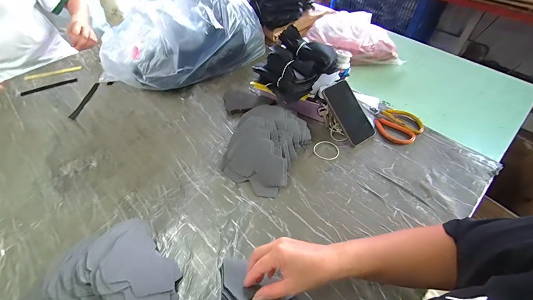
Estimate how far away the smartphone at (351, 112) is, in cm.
60.5
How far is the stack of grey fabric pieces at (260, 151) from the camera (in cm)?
57.2
